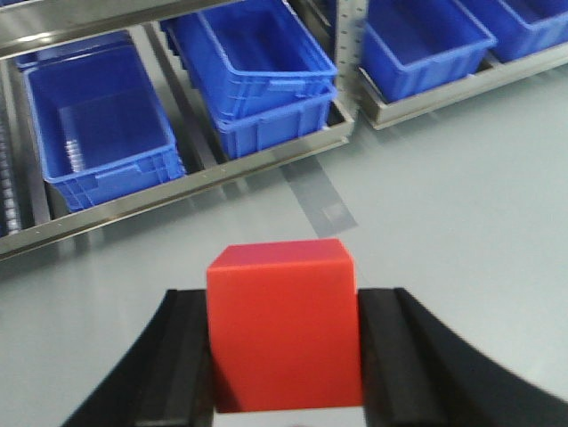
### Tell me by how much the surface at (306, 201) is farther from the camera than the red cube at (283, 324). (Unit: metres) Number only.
1.29

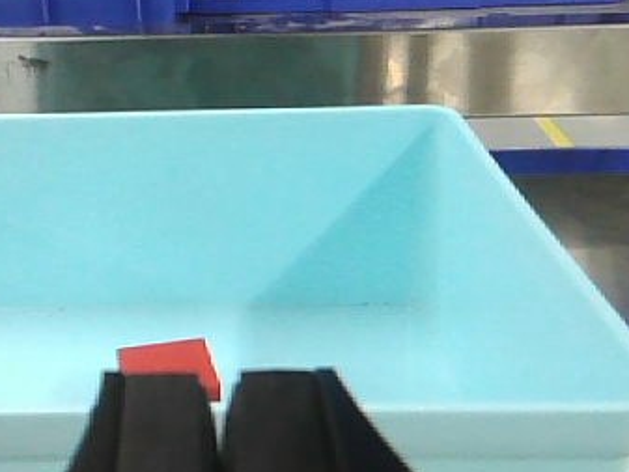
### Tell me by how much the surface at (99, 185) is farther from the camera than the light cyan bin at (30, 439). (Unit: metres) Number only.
0.21

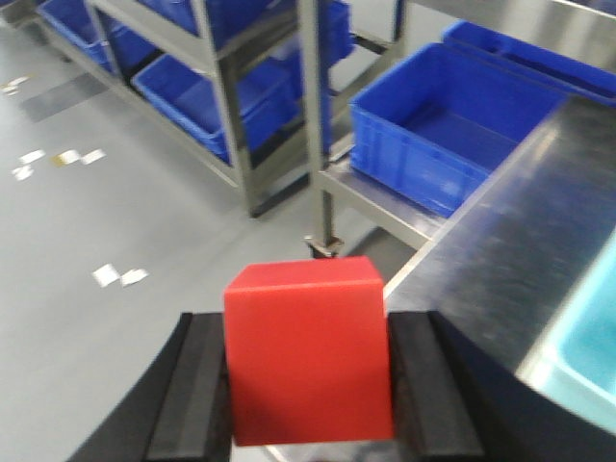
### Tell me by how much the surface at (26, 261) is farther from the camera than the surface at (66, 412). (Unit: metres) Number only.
0.31

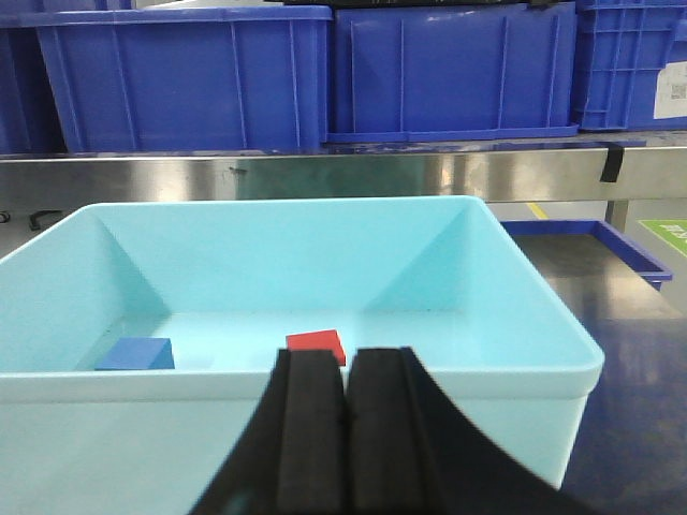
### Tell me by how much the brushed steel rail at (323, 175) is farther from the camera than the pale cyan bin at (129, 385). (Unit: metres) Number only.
0.36

